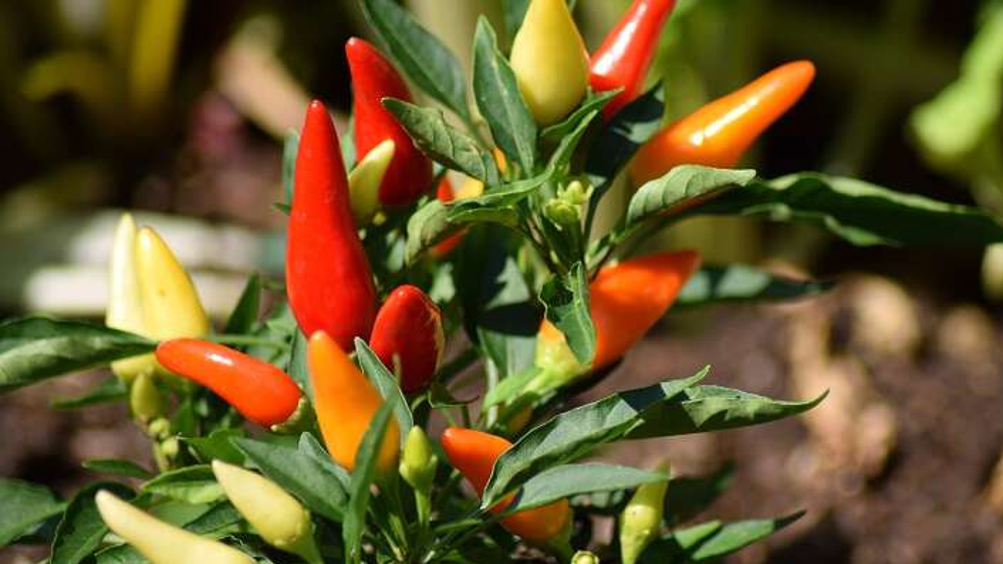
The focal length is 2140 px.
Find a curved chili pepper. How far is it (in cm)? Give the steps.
Pixel: (327, 240)
Edge pixels: (313, 101), (341, 345)
Size in the image = sqrt((341 - 313)**2 + (345 - 101)**2) = 246 px
Actual size ~ 4.1 cm
Depth = focal length * actual size / size in the image = 2140 * 4.1 / 246 = 35.7 cm
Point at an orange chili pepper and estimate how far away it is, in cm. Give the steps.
Pixel: (723, 124)
Edge pixels: (632, 178), (814, 73)
Size in the image = sqrt((814 - 632)**2 + (178 - 73)**2) = 210 px
Actual size ~ 3.7 cm
Depth = focal length * actual size / size in the image = 2140 * 3.7 / 210 = 37.7 cm
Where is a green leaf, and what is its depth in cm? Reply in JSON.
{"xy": [863, 213], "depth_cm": 39.3}
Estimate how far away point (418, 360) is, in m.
0.36
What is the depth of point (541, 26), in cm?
35.9
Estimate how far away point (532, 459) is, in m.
0.34
